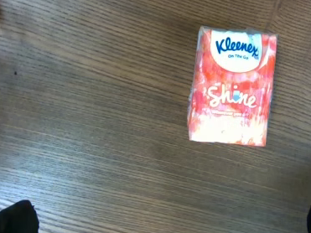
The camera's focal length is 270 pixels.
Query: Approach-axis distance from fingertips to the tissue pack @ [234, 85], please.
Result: 0.095 m more.
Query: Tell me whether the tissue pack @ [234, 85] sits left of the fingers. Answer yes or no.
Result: no
